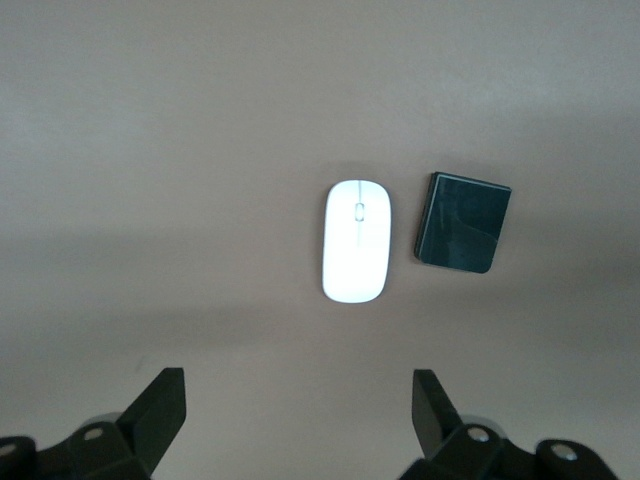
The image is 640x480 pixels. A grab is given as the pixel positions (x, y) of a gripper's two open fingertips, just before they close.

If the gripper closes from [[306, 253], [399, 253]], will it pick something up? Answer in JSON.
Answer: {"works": true}

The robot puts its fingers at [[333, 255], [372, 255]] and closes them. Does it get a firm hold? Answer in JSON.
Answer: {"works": false, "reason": "too_narrow"}

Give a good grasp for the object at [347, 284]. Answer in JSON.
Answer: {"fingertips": [[311, 239], [396, 241]]}

